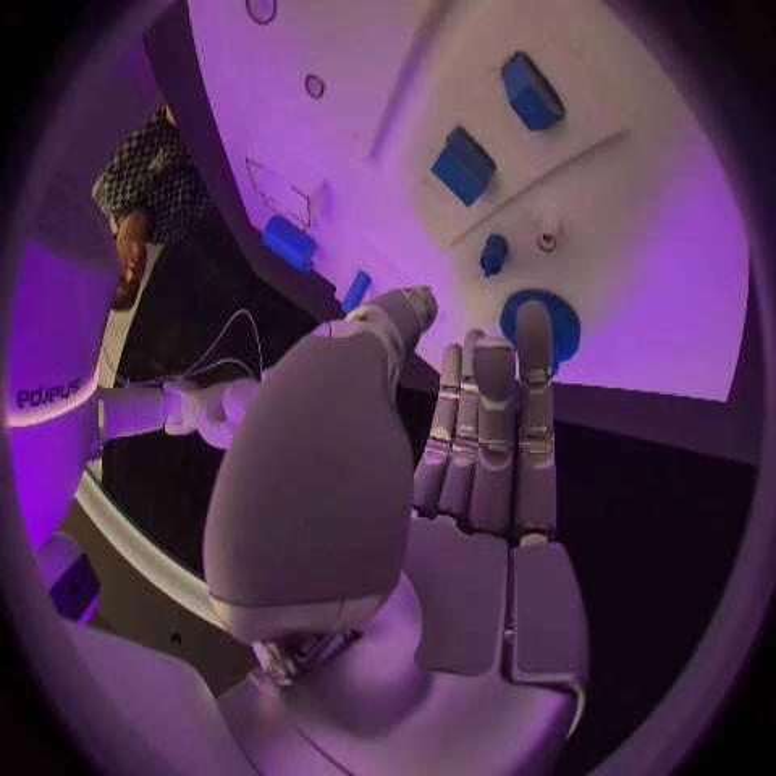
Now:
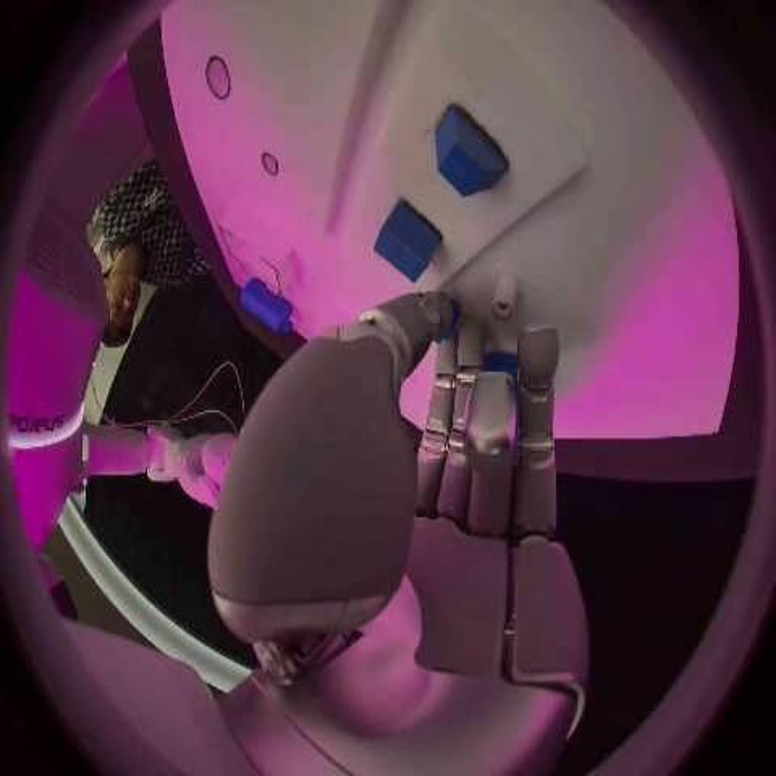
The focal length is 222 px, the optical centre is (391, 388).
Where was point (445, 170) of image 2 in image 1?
[514, 103]
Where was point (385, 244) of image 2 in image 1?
[442, 167]
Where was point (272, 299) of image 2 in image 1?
[297, 236]
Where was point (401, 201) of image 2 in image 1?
[459, 129]
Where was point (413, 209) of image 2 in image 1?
[470, 138]
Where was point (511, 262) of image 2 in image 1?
[556, 200]
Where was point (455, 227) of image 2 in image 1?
[508, 160]
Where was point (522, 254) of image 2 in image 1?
[567, 194]
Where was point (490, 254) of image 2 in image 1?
[537, 190]
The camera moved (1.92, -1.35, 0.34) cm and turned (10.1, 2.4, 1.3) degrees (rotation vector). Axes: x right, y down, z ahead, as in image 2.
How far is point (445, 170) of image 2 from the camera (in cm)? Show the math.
In image 1: (514, 103)
Lens distortion: too large to triangulate
Depth ≈ 4.7 cm
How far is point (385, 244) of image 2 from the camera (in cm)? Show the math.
In image 1: (442, 167)
Lens distortion: too large to triangulate
Depth ≈ 7.9 cm
